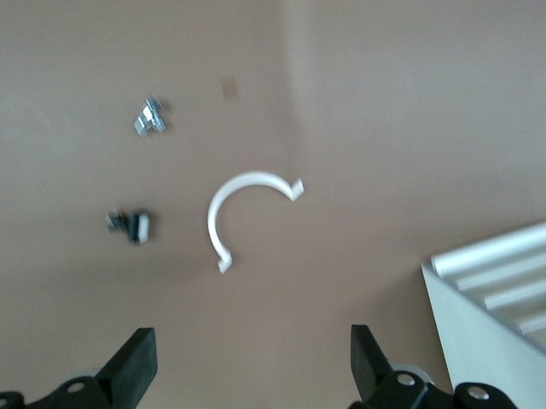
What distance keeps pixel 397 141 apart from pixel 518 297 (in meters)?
0.289

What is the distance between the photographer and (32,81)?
1.688ft

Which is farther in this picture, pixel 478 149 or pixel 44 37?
pixel 478 149

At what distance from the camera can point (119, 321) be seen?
0.594 meters

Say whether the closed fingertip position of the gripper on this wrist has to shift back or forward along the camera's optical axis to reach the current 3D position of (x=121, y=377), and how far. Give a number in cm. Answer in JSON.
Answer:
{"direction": "back", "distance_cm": 4.7}

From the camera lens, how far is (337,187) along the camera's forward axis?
1.863 ft

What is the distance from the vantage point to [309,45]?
0.524 metres

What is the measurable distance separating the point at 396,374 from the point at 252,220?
472mm

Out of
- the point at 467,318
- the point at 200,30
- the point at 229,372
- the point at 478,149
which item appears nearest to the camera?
the point at 467,318

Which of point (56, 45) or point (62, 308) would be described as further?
point (62, 308)

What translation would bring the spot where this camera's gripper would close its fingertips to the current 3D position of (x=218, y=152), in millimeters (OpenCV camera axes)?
(-84, -154, 384)

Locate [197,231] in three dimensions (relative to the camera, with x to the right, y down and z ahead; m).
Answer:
(-0.135, 0.040, 0.570)

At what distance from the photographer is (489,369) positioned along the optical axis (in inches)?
18.47

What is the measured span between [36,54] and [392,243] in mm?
658

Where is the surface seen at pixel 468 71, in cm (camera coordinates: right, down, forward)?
(32.0, -22.7, 54.3)

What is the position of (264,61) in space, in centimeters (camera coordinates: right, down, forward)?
(-1.7, -23.4, 52.6)

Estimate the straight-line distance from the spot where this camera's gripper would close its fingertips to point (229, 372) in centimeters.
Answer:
52.7

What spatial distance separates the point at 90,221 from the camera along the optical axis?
55.9 cm

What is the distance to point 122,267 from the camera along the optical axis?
0.576 metres

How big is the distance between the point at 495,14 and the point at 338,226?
0.424 m

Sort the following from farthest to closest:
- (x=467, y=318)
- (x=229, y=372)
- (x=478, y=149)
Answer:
1. (x=229, y=372)
2. (x=478, y=149)
3. (x=467, y=318)

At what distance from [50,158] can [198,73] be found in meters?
0.279

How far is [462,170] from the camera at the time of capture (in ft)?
1.877

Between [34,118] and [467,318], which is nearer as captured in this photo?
[467,318]

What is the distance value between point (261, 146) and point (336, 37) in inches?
8.27

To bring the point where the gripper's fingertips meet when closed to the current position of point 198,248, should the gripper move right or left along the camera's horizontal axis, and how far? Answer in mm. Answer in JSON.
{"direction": "left", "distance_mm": 124}

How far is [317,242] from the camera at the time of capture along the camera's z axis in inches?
22.98
